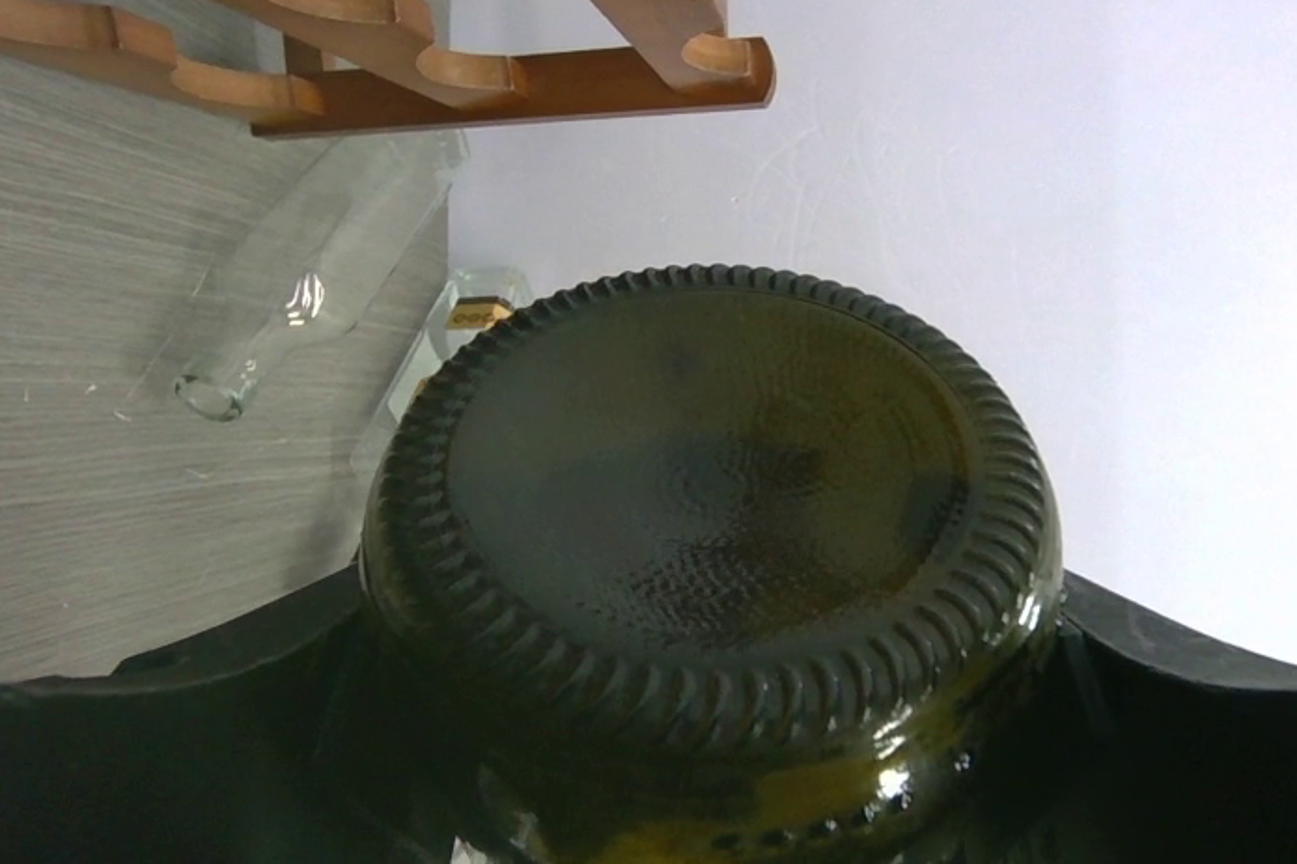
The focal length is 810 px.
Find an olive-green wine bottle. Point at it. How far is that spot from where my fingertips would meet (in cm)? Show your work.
Where the fingertips would meet: pixel (710, 518), depth ~ 14.9 cm
Olive-green wine bottle: pixel (710, 551), depth ~ 8.1 cm
Ahead = object depth - fingertip depth = 8.1 - 14.9 = -6.8 cm
Right of the fingertips ~ 0.1 cm
Down from the fingertips ~ -0.5 cm
Straight-line distance = sqrt(ahead**2 + right**2 + down**2) = sqrt((-6.8)**2 + 0.1**2 + (-0.5)**2) = 6.8 cm
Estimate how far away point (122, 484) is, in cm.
33.8
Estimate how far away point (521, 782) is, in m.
0.070
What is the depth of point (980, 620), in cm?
7.6
